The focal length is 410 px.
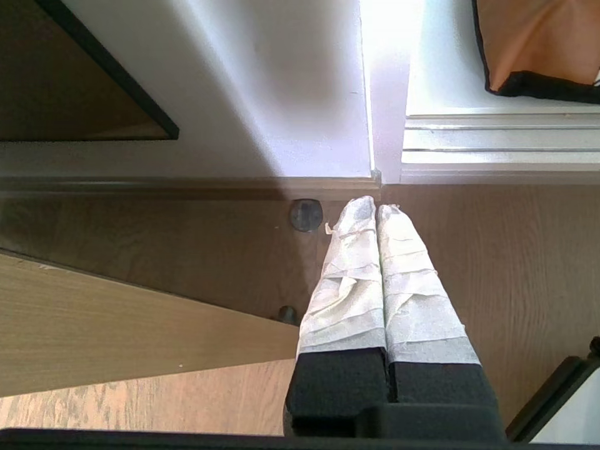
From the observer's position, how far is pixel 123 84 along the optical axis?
44.1 centimetres

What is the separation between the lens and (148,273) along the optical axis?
76.3 cm

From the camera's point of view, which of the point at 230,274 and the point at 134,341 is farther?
the point at 230,274

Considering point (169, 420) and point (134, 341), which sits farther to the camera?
point (169, 420)

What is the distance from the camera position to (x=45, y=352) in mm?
143

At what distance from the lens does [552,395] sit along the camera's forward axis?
15.53 inches

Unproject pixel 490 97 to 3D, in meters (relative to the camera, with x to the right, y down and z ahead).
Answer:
(0.323, -0.217, 0.663)

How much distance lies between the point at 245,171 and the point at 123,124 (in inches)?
8.08

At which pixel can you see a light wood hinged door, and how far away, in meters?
(58, 325), 0.145 meters

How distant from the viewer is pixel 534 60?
57.2 centimetres

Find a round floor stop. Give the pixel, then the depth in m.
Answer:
[305,214], 0.737 m

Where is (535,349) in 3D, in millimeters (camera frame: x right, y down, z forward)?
(375, 198, 611)

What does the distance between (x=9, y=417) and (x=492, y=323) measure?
840 millimetres

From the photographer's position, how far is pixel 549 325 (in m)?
0.616

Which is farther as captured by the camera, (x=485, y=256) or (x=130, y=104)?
(x=485, y=256)

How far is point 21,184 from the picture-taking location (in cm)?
80.6

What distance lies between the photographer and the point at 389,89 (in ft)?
1.484

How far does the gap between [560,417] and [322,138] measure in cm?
42.1

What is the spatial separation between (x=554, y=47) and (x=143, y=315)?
0.640m
